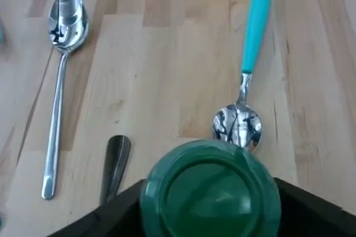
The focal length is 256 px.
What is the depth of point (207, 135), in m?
0.203
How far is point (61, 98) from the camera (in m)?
0.225
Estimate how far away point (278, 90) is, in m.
0.216
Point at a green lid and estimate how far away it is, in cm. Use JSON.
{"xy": [210, 208], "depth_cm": 7.8}
